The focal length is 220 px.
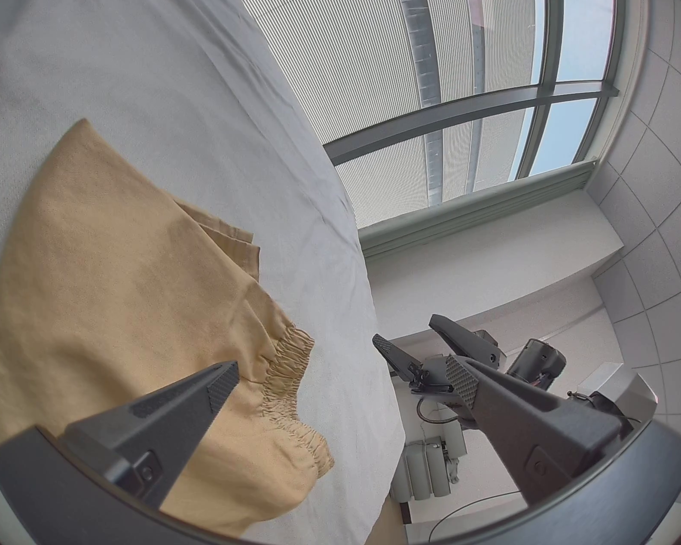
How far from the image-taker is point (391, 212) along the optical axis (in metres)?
1.74

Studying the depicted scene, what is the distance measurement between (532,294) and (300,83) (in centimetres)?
235.9

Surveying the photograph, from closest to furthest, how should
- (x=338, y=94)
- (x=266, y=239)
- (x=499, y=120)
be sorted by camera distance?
(x=266, y=239) < (x=338, y=94) < (x=499, y=120)

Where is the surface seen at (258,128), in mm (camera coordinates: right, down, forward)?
(-157, -272, 356)

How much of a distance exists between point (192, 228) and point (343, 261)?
0.59 m

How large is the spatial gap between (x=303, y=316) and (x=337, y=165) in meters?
1.16

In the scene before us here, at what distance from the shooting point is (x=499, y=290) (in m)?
1.67

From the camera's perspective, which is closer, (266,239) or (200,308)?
(200,308)

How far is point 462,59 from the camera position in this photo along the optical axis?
0.80 m

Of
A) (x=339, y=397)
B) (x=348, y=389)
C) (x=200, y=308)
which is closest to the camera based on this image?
(x=200, y=308)

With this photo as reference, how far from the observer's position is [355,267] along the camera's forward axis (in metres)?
0.93

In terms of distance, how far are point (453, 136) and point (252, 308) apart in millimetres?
1581

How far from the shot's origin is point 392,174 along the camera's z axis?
55.32 inches

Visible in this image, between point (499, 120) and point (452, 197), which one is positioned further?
point (452, 197)

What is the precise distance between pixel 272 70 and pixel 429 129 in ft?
3.10

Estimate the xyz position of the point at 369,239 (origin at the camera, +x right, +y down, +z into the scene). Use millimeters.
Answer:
(233, -268, 1774)

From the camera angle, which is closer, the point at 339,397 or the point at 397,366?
the point at 397,366

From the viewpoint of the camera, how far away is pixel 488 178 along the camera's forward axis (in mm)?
1578

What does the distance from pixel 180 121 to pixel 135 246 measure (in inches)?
7.09

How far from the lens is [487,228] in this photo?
1.85 m

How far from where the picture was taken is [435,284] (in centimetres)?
185.6

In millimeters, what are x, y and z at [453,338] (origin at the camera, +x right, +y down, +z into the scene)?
(89, 53, 163)

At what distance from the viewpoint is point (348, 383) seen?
1.424ft
